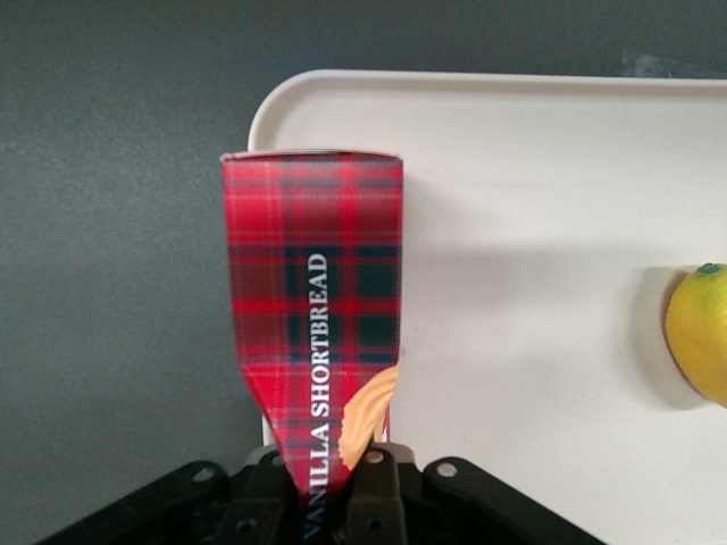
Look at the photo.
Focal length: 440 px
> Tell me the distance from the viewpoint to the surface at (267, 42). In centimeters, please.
approx. 19.3 cm
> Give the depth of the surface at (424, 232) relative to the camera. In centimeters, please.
approx. 21.1 cm
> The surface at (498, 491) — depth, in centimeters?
approx. 10.0 cm
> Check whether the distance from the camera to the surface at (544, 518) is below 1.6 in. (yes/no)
no
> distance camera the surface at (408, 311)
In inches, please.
approx. 8.4 in
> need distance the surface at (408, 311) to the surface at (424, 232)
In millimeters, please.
approx. 39 mm
